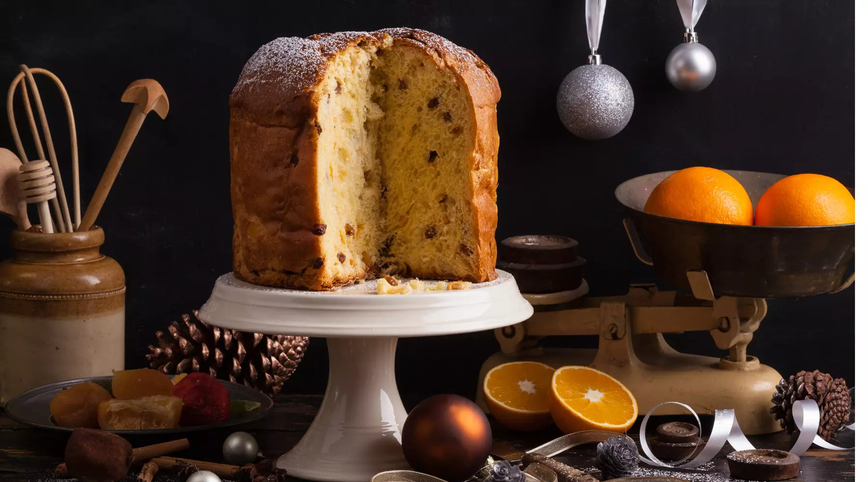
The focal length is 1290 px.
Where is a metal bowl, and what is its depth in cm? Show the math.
Location: (739, 247)
Edge pixels: (625, 223), (854, 275)
Size in pixels = sqrt((854 - 625)^2 + (275 - 223)^2) = 235 px
Actual size: about 15.7 cm
Depth = focal length * actual size / size in pixels = 1290 * 15.7 / 235 = 86.2 cm
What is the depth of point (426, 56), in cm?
83.6
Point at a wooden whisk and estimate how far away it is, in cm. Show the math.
Location: (49, 145)
Edge pixels: (23, 65), (70, 232)
Size in pixels = sqrt((70 - 23)^2 + (232 - 65)^2) = 173 px
Actual size: about 13.0 cm
Depth = focal length * actual size / size in pixels = 1290 * 13.0 / 173 = 96.9 cm
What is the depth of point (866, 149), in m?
0.735
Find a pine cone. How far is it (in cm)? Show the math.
Location: (227, 354)
Edge pixels: (149, 345), (299, 362)
Size in pixels = sqrt((299 - 149)^2 + (362 - 345)^2) = 151 px
Actual size: about 11.4 cm
Depth = focal length * actual size / size in pixels = 1290 * 11.4 / 151 = 97.4 cm
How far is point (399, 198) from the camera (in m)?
0.864
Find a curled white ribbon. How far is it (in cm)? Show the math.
Location: (738, 436)
Edge pixels: (639, 443), (854, 422)
Size in pixels = sqrt((854 - 639)^2 + (443 - 422)^2) = 216 px
Actual size: about 14.3 cm
Depth = focal length * actual size / size in pixels = 1290 * 14.3 / 216 = 85.4 cm
